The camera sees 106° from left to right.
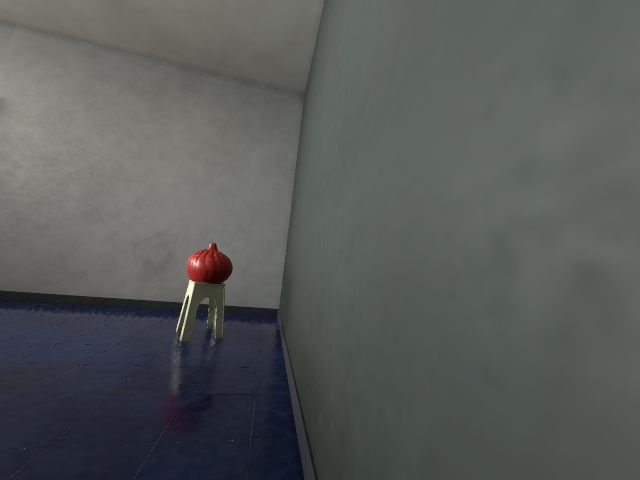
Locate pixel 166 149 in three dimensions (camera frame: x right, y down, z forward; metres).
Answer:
(-1.791, -1.056, 2.815)

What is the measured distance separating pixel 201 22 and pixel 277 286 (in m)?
2.84

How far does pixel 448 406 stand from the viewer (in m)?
0.24

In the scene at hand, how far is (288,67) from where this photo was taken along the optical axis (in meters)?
2.81

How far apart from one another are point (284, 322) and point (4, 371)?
1.47 m

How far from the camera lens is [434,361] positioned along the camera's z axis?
0.27m

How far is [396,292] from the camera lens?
1.177ft

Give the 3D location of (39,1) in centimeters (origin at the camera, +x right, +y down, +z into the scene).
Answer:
(-271.6, -230.9, 233.5)

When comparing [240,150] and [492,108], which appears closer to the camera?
[492,108]

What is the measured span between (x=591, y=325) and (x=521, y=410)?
8.0 cm

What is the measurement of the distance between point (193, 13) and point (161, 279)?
268.2cm

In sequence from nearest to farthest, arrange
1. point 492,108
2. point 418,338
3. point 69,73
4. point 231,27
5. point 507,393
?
1. point 507,393
2. point 492,108
3. point 418,338
4. point 231,27
5. point 69,73

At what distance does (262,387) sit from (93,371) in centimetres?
84.1

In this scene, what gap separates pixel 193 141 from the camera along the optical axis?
288.6 centimetres

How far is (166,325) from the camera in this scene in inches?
81.98

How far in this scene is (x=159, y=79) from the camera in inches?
113.10

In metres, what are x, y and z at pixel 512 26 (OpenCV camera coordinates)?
(0.176, -0.195, 0.221)

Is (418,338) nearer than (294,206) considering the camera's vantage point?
Yes

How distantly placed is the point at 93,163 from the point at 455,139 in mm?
3620

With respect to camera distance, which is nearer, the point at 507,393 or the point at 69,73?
the point at 507,393

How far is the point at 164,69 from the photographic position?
9.500 ft

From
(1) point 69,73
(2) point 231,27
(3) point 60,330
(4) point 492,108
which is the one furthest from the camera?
(1) point 69,73

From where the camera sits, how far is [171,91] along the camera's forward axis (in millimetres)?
2888
